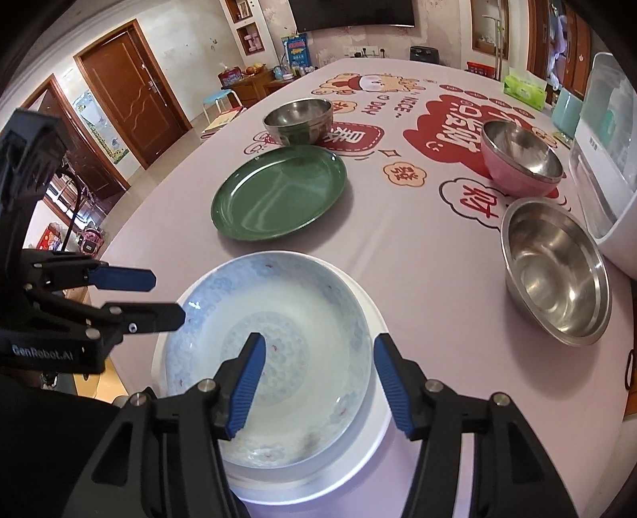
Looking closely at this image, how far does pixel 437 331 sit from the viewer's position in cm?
17.9

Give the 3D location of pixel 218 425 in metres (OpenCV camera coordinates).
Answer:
(-0.031, 0.051, 0.059)

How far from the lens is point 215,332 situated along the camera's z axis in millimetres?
212

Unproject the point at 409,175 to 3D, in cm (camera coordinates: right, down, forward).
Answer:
(11.5, -10.8, 28.3)

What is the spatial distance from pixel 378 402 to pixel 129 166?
11.641 ft

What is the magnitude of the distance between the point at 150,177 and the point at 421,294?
3191mm

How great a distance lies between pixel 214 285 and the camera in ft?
0.708

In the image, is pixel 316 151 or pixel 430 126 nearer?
pixel 316 151

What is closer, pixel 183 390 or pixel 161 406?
pixel 161 406

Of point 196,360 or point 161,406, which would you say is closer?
point 161,406

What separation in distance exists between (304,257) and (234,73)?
8.794 feet

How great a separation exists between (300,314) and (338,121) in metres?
0.355

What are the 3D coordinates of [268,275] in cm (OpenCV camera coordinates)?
(-4.6, 1.5, 22.1)

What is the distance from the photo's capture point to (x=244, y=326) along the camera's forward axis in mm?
214

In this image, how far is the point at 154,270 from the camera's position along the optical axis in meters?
0.290

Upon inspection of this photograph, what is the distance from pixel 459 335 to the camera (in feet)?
0.563

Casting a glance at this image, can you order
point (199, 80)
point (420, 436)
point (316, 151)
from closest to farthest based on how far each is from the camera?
point (420, 436) → point (316, 151) → point (199, 80)

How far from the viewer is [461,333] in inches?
6.79

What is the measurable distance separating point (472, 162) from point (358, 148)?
6.72 inches

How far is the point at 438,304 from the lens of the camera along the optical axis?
191 millimetres

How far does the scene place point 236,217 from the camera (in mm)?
292

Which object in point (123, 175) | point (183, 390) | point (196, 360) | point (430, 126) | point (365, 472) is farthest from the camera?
point (123, 175)

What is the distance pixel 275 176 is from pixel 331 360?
24.7 centimetres
